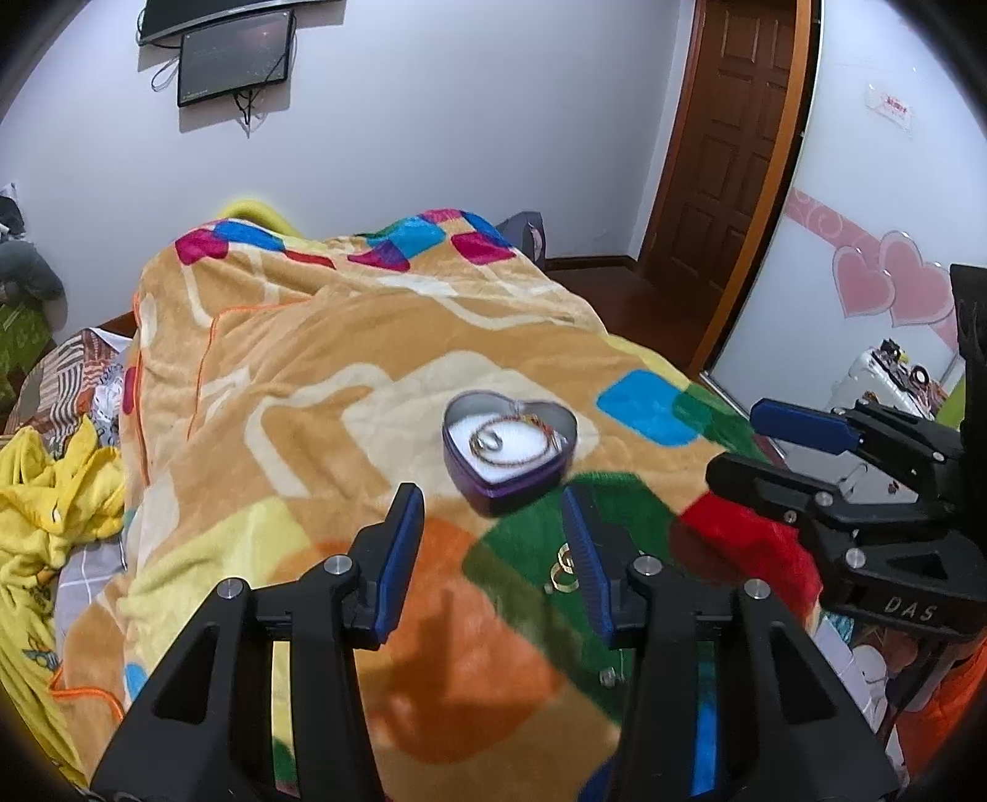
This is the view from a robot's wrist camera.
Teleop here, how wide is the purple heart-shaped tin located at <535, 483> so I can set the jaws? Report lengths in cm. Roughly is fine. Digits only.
9
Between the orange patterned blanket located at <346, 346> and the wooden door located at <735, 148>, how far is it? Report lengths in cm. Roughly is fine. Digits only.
199
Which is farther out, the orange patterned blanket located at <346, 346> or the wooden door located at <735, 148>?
wooden door
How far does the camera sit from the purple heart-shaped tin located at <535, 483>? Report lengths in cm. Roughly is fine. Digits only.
25
